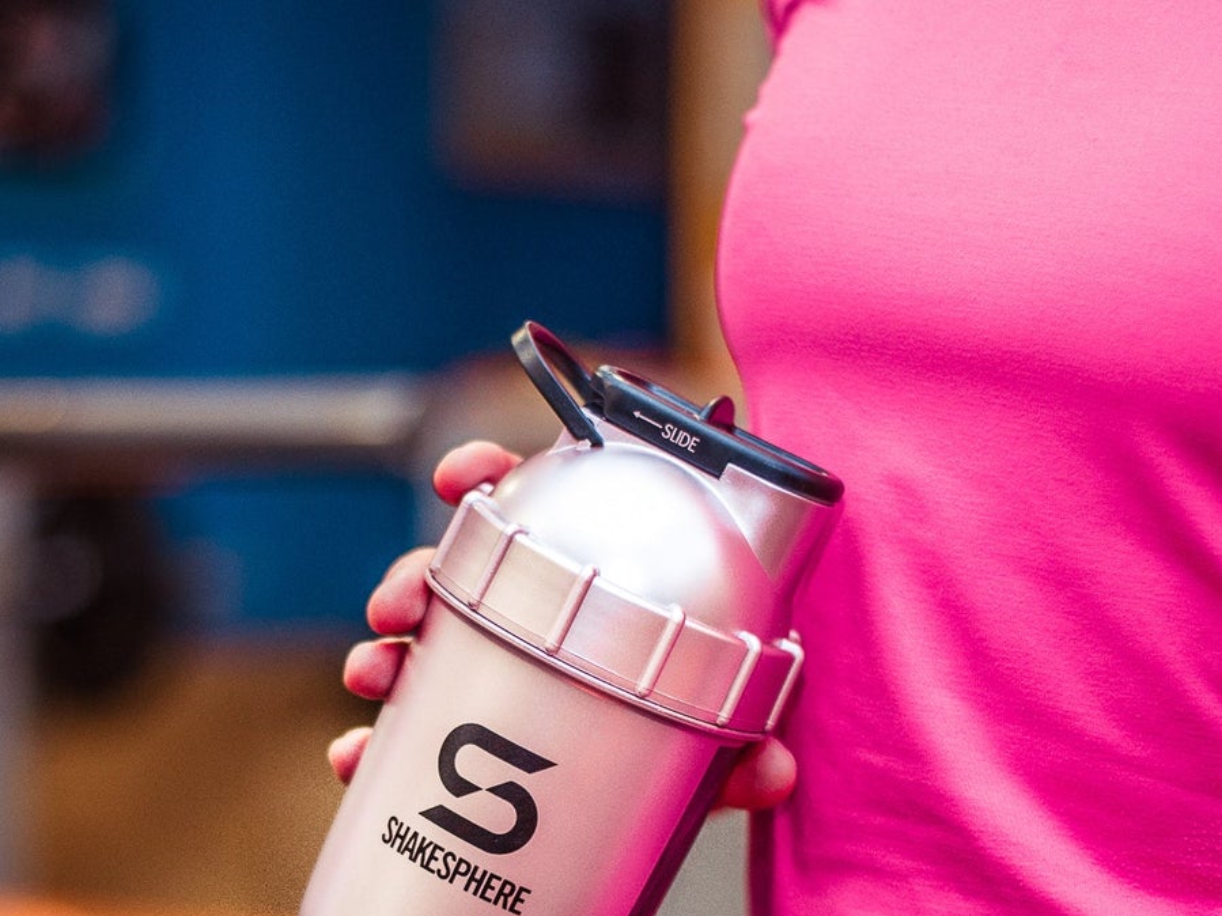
how long is the black bottle lid at (x=661, y=419)
I need it in centimeters. Roughly is fine. Don't use digits.
nine centimetres
Let me check the distance from the black bottle lid at (x=661, y=419) to the protein shaker bottle at (x=557, y=738). I need it in centimeters. Roughly is fine. Don't use digits.
nine centimetres
